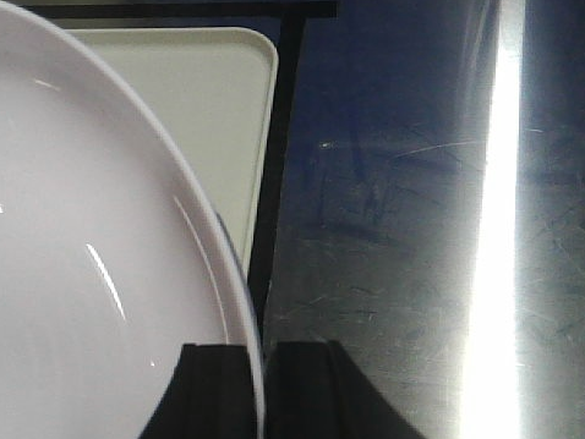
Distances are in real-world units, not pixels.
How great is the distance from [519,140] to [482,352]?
0.425ft

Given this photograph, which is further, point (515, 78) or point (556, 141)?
point (515, 78)

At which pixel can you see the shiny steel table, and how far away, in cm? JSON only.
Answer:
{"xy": [444, 199], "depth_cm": 33.3}

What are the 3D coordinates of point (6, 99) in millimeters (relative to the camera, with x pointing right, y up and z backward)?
(-76, 32, -158)

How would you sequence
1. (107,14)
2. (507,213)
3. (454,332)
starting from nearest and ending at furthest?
(454,332) → (507,213) → (107,14)

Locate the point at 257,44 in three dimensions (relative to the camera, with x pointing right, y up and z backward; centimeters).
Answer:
(-2.3, 11.6, -40.4)

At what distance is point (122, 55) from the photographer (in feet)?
1.368

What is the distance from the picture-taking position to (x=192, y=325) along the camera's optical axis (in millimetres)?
145

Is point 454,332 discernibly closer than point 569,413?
No

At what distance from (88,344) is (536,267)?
23.1 centimetres

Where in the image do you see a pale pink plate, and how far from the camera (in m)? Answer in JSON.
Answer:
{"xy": [29, 274], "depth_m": 0.160}

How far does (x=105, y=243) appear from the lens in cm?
15.5

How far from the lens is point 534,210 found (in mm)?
325

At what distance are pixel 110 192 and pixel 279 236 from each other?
18.1cm

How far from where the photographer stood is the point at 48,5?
18.20 inches

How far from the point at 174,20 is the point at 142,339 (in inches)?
13.30

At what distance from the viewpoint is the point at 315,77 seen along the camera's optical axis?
0.392 metres

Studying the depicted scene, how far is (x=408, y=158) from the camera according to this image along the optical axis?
1.148 feet

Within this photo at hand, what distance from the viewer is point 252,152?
36.1 centimetres
